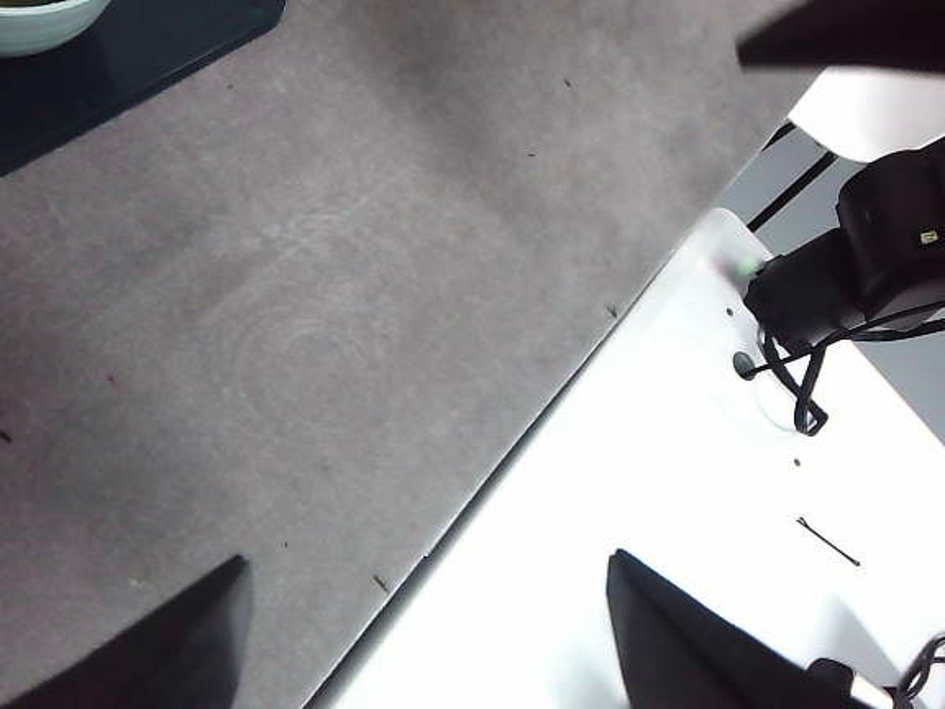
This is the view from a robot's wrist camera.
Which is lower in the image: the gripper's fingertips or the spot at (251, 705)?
the spot at (251, 705)
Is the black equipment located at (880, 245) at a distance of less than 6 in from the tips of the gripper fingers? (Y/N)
N
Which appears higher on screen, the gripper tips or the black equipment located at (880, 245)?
the black equipment located at (880, 245)
